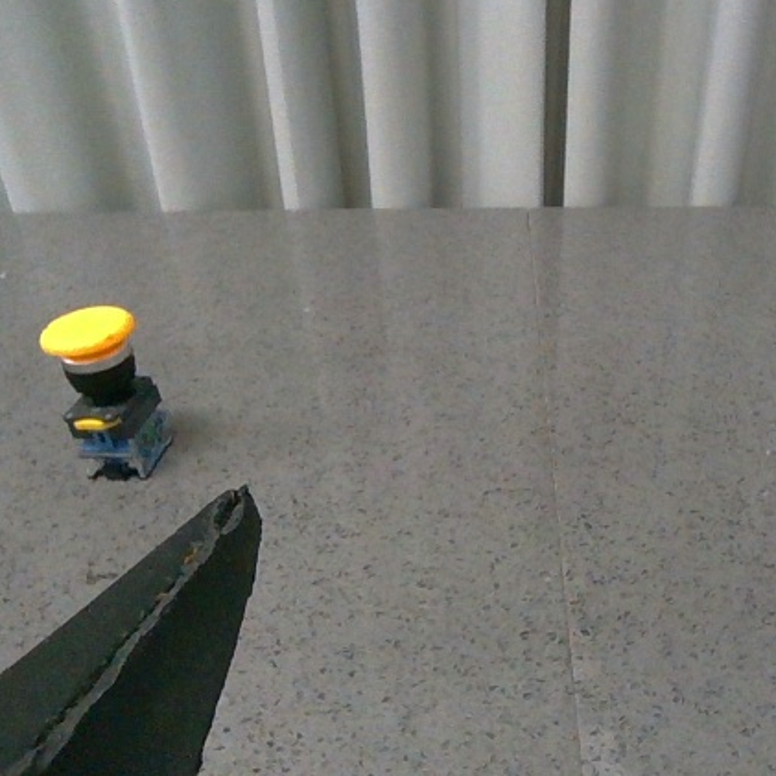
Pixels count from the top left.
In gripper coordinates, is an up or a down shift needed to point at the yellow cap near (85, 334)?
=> down
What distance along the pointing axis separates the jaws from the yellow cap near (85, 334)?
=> about 19.6 centimetres
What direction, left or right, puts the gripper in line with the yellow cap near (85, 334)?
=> left
